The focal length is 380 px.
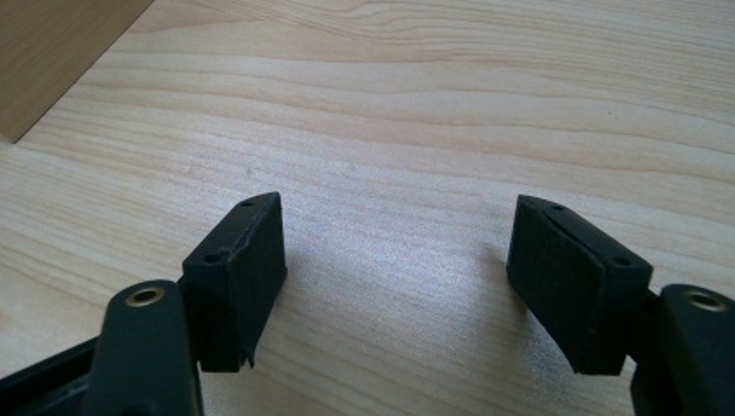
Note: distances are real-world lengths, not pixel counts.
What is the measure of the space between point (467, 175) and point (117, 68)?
0.138 m

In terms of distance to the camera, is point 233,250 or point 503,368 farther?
point 503,368

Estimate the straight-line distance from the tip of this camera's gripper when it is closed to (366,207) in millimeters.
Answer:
12

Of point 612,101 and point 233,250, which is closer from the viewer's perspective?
point 233,250

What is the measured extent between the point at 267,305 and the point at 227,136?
0.239ft

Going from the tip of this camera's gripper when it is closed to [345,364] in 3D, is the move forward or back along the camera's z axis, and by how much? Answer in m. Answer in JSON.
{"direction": "back", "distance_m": 0.019}

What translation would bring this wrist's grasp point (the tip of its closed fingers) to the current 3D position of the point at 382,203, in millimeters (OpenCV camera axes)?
(-4, -8, 4)

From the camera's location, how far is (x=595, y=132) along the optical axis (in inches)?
5.11

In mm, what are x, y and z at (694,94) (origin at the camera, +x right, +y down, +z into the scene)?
(121, -42, 139)

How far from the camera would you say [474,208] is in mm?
115

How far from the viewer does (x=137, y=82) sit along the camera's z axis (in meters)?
0.141

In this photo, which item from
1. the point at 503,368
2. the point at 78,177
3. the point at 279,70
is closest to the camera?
the point at 503,368

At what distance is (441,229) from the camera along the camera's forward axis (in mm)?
112

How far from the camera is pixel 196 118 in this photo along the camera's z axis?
0.434 feet

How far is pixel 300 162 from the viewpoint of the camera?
123mm

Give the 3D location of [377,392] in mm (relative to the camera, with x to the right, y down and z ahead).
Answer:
(2, 45, 91)

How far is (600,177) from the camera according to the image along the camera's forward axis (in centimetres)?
12.1

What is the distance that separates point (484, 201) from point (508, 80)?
5.5 cm

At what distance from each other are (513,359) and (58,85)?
0.174 m

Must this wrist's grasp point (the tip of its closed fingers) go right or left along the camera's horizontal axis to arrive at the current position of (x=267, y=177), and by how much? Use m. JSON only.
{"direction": "left", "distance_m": 0.040}

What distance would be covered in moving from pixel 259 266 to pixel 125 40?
13.8 cm

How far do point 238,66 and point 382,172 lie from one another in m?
0.074

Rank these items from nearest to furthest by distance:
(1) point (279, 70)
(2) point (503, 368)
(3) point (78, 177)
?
(2) point (503, 368) < (3) point (78, 177) < (1) point (279, 70)

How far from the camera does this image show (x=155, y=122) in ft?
0.432

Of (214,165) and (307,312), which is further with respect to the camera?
(214,165)

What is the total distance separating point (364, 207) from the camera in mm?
115

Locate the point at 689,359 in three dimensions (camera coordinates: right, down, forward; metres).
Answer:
(0.043, 0.020, 0.050)
